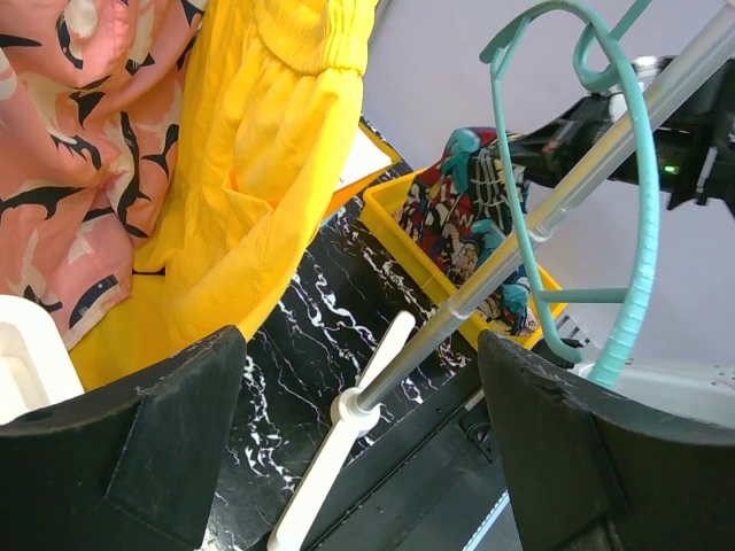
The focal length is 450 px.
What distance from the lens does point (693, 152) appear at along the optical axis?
0.401m

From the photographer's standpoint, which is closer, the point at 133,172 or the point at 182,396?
the point at 182,396

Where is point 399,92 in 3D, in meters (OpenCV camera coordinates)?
(0.067, -0.420, 0.999)

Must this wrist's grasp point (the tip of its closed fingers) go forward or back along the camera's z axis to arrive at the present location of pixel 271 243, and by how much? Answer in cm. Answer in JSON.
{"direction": "forward", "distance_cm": 8.4}

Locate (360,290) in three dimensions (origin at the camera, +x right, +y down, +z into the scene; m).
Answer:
(-0.014, 0.018, 0.704)

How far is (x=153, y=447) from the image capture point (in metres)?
0.083

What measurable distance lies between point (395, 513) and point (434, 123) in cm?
76.4

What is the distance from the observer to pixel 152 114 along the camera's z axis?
548 millimetres

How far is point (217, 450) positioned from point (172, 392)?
37 mm

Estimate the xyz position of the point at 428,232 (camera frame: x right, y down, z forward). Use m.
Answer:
(0.093, -0.074, 0.702)

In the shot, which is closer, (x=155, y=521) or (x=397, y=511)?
(x=155, y=521)

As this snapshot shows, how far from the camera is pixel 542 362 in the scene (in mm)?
113

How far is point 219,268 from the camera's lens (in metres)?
0.278

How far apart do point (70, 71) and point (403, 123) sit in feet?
2.524

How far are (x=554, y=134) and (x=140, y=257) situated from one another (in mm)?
497

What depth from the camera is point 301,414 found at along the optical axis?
0.546 metres

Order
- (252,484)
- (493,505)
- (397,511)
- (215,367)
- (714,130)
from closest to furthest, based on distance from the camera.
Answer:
(215,367) < (714,130) < (252,484) < (397,511) < (493,505)

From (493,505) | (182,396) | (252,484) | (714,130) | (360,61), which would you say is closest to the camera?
(182,396)

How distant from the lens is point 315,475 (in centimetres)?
49.1

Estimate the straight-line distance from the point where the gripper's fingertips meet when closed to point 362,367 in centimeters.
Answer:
48.4

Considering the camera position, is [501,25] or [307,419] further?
[501,25]

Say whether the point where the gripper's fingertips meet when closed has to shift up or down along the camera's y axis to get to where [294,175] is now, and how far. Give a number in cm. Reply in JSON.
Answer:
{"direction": "up", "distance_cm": 7.3}

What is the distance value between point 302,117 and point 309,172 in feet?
0.083

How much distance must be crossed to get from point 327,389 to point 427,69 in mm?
705

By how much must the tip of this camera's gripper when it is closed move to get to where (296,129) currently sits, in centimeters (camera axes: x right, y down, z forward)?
(-3.2, -9.0, 6.0)

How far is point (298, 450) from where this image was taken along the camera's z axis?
1.704ft

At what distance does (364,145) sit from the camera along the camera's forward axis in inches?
36.50
